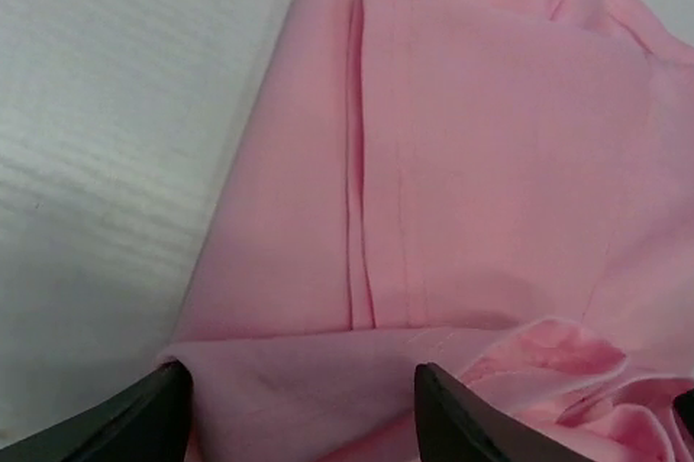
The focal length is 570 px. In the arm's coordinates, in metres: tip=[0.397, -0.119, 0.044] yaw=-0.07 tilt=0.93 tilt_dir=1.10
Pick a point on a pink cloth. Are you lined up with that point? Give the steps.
Pink cloth: pixel (487, 173)
Where the gripper would land if lowered straight down: (285, 365)
Gap right in the picture ≈ 0.073 m
Gap up in the picture ≈ 0.060 m
Picture right, in the arm's axes = (cos(yaw), sin(yaw)) = (cos(-0.07), sin(-0.07)) = (0.998, -0.070)
Picture up, in the arm's axes = (-sin(yaw), cos(yaw)) = (0.070, 0.998)
Move = gap right × picture right + gap up × picture up = 0.073 × (0.998, -0.070) + 0.060 × (0.070, 0.998) = (0.077, 0.055) m
New position = tip + move = (0.397, -0.119) + (0.077, 0.055) = (0.474, -0.064) m
Distance to move = √(0.077² + 0.055²) = 0.095 m
Lined up (within 0.02 m)? 0.095 ≥ 0.02, so no
